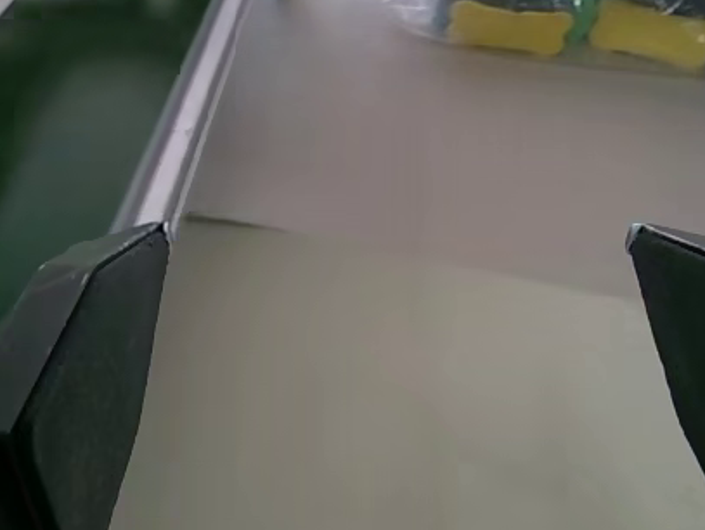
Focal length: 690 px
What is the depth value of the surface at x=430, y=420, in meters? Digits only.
0.219
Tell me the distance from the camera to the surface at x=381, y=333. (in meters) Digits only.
0.243
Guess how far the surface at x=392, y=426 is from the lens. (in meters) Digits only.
0.216
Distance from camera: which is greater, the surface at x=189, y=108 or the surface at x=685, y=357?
surface at x=189, y=108
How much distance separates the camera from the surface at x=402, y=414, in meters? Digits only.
0.220
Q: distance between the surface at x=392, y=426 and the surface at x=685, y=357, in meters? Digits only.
0.135
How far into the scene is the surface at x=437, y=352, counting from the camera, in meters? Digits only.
0.239
